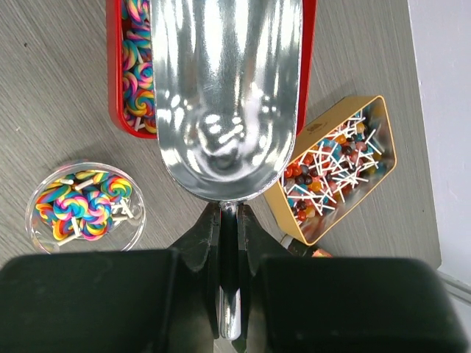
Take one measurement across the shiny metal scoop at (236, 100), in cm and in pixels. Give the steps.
Real span: about 5.9 cm
Edges: (155, 100), (298, 100)
Span in the image = 298 - 155 = 143 px
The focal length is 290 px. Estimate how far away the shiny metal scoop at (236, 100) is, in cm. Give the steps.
Depth = focal length * real span / span in the image = 290 * 5.9 / 143 = 12.0 cm
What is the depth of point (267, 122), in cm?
12.1
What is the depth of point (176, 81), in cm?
11.3
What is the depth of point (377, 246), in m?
0.513
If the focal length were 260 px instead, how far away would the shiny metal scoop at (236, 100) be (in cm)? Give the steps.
Depth = focal length * real span / span in the image = 260 * 5.9 / 143 = 10.7 cm
